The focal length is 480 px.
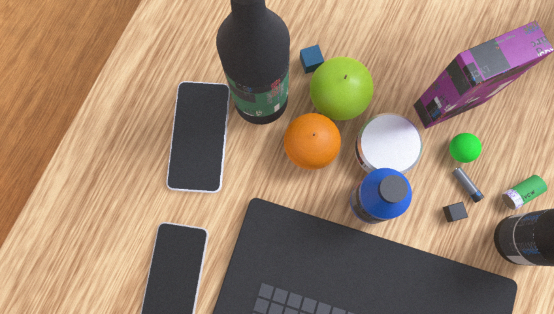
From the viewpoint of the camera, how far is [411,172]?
2.124ft

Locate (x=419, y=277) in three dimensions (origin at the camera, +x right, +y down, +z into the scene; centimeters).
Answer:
(18.1, 15.4, 60.8)

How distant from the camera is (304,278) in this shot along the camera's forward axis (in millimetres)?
609

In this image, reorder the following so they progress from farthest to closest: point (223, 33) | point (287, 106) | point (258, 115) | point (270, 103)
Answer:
point (287, 106), point (258, 115), point (270, 103), point (223, 33)

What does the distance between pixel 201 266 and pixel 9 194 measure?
0.936 meters

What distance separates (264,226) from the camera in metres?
0.623

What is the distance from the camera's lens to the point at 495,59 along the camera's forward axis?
19.32 inches

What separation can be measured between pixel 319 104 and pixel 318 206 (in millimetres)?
136

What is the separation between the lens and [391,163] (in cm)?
61.5

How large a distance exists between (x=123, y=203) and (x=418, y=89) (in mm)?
437

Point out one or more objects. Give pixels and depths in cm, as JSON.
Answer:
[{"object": "battery", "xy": [468, 184], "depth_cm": 62.9}, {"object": "bottle", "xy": [381, 196], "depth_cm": 52.0}, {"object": "phone", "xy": [198, 137], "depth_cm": 65.2}]

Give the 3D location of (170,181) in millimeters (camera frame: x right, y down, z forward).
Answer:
(-143, 33, 640)

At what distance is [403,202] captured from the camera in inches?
21.11

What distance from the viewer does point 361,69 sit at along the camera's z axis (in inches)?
23.78

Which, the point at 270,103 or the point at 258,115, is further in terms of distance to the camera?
the point at 258,115

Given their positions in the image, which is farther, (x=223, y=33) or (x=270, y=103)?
(x=270, y=103)

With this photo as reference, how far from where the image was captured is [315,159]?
59.5 cm

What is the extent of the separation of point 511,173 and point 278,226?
12.76 inches
